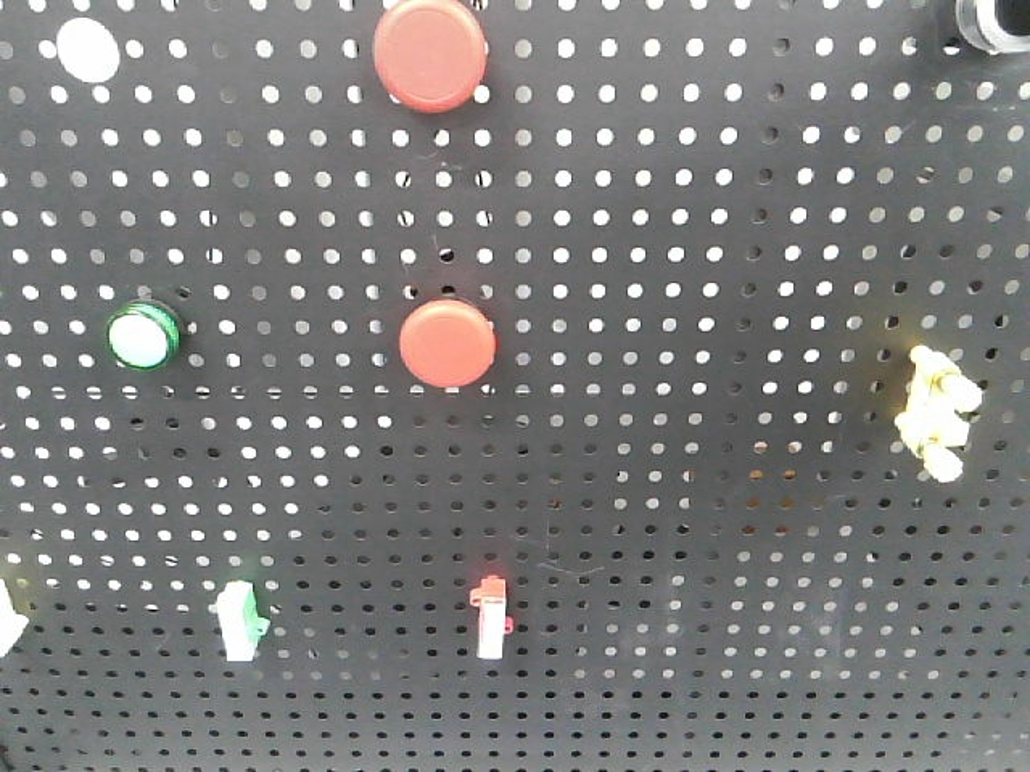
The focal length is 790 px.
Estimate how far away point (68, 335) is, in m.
0.342
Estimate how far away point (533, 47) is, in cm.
29.3
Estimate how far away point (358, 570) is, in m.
0.397
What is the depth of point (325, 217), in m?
0.318
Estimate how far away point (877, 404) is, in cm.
36.1
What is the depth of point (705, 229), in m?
0.322
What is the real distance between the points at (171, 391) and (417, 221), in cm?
13.8
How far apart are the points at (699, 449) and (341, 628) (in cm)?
20.7
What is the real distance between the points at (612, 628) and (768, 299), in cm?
19.1
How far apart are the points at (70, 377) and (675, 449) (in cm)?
27.4
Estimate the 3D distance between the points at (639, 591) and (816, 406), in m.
0.129
